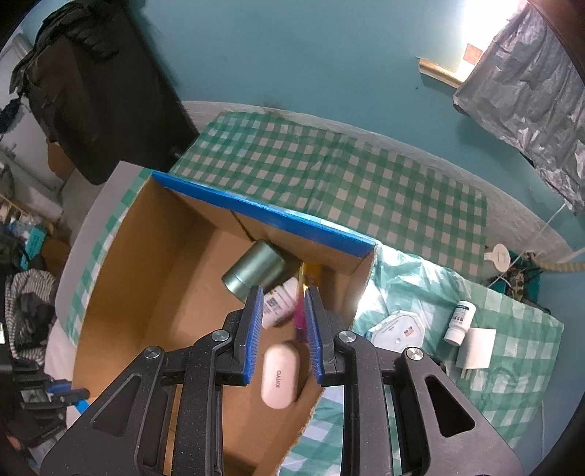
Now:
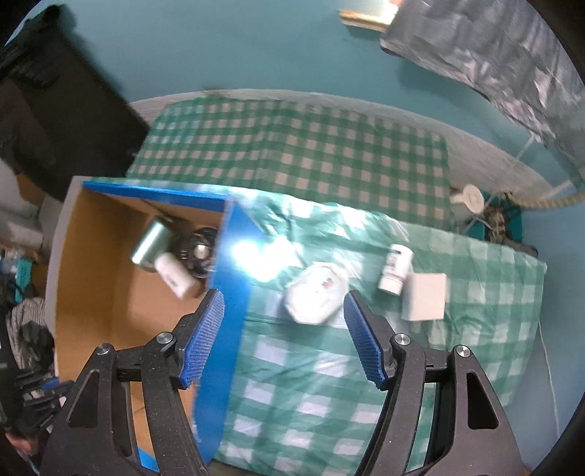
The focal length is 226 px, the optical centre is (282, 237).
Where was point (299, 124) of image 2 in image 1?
[357, 161]
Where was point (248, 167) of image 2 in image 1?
[301, 195]
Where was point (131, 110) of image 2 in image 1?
[181, 109]
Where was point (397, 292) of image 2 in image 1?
[460, 343]
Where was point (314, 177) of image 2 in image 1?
[365, 218]
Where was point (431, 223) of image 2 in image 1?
[464, 278]
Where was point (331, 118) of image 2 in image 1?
[387, 161]
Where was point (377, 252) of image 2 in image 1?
[447, 305]
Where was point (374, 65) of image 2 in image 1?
[437, 117]
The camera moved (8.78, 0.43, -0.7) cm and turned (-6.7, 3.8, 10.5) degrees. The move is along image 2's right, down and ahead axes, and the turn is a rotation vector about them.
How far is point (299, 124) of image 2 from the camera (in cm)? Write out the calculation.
Match in image 1: (357, 161)
Lens distortion: too large to triangulate
Estimated depth ~ 66.0 cm
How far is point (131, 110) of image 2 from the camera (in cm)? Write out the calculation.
Match in image 1: (181, 109)
Lens distortion: too large to triangulate
Estimated depth ~ 83.7 cm
